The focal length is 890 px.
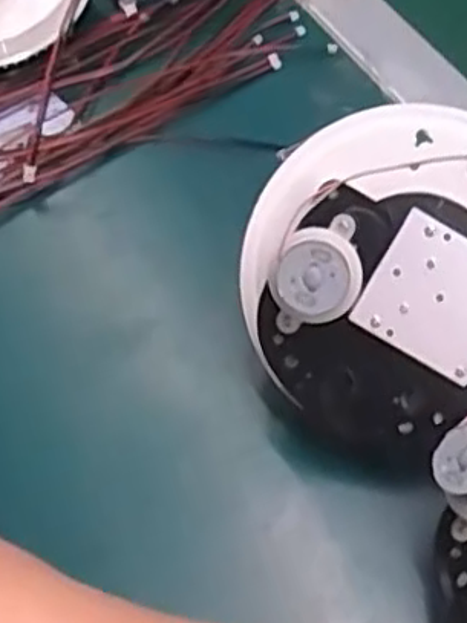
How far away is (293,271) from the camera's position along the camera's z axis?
0.960ft

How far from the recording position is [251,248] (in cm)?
34.0

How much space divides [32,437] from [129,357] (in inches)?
1.98

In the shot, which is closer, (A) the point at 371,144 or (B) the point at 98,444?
(A) the point at 371,144

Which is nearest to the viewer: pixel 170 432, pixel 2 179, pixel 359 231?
pixel 359 231

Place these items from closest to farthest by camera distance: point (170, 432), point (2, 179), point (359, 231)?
point (359, 231)
point (170, 432)
point (2, 179)

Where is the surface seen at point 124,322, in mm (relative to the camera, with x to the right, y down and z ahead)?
(-46, 5, 389)

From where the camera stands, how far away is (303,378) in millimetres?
324

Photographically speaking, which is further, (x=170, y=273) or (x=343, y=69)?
(x=343, y=69)

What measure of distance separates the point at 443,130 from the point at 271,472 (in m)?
0.146

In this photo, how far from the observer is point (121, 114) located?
1.474ft

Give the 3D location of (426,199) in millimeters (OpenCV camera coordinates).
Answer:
(70, -40, 318)

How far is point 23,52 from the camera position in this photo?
44.9cm

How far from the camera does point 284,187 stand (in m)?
0.338

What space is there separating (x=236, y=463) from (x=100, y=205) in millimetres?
145

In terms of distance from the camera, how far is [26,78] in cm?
45.7

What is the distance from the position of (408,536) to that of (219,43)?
0.275 metres

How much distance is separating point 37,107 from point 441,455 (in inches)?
10.87

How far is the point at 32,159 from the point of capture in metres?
0.427

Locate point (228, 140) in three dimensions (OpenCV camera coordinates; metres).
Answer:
(-0.002, -0.083, 0.438)

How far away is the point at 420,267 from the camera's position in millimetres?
303

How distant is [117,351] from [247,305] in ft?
0.236

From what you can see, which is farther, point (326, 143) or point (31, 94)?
point (31, 94)
